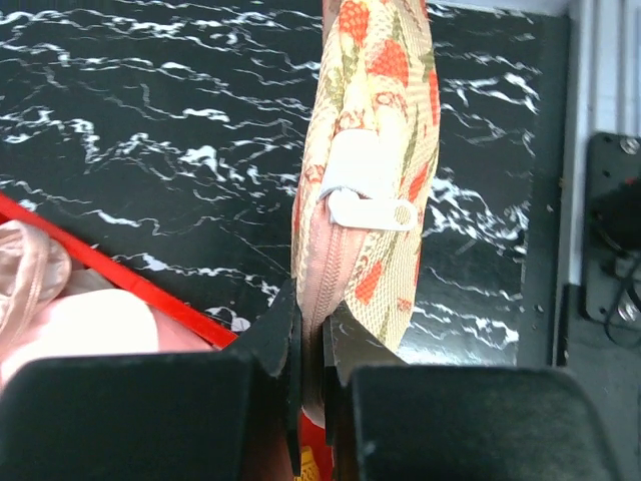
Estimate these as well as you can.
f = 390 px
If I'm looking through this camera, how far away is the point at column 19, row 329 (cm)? 28cm
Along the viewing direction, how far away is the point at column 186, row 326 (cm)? 29cm
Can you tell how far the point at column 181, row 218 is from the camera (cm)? 41cm
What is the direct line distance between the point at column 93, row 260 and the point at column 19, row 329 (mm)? 69mm
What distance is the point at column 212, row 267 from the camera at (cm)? 39cm
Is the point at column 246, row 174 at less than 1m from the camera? Yes
